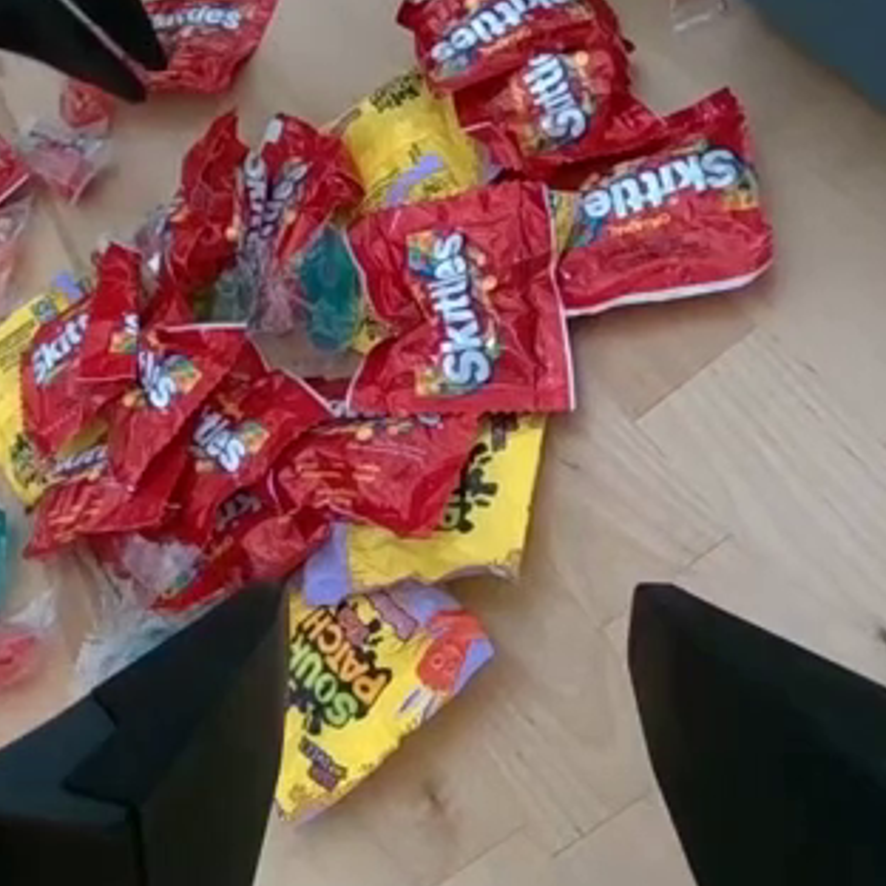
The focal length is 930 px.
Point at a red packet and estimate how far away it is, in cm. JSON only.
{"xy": [461, 251], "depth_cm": 30.8}
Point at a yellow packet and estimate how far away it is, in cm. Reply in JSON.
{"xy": [390, 648], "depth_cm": 27.5}
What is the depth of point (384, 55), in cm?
39.2
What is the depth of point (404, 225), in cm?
31.5
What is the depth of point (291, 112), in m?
0.40
